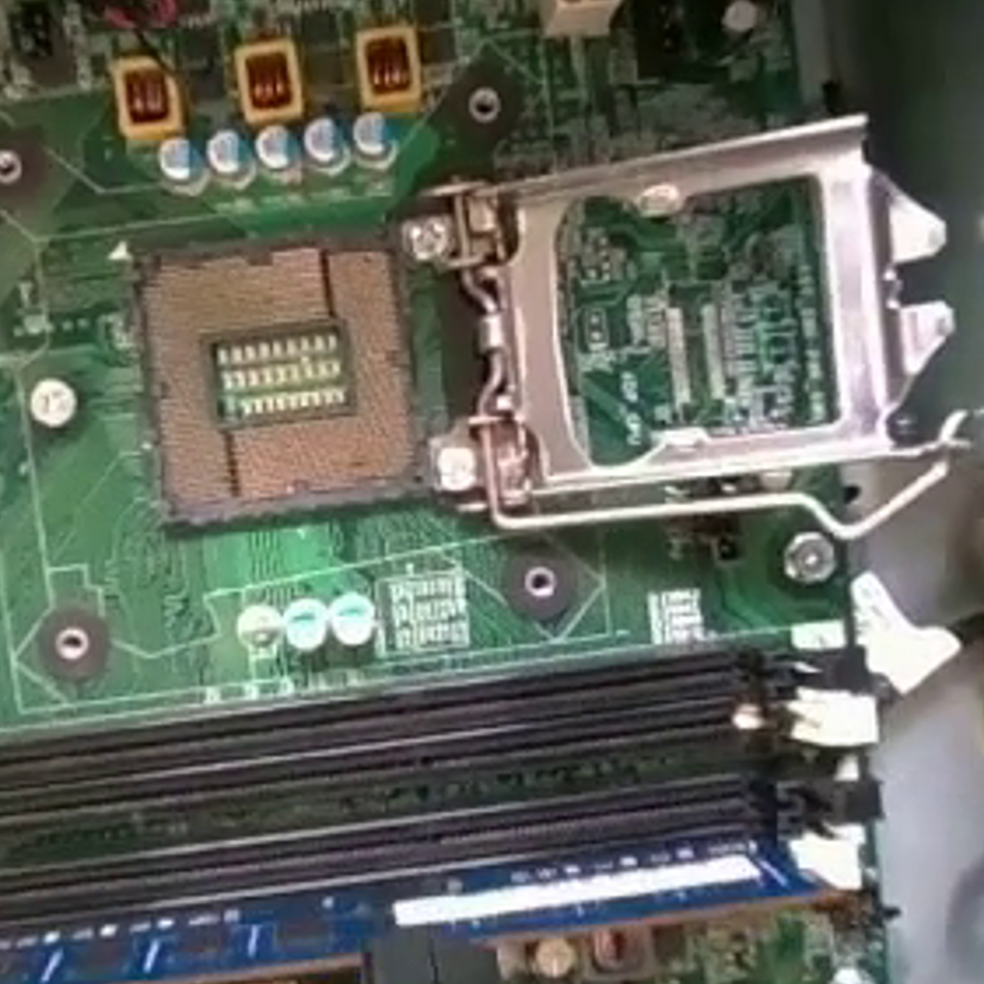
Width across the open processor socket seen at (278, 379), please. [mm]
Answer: approx. 40 millimeters
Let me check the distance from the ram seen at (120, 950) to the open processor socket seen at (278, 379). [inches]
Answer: approx. 4 inches
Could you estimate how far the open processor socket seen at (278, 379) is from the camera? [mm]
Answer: approx. 217 millimeters
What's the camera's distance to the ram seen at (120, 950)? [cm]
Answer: approx. 21 centimeters
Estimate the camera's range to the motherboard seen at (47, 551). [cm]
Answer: approx. 22 centimeters
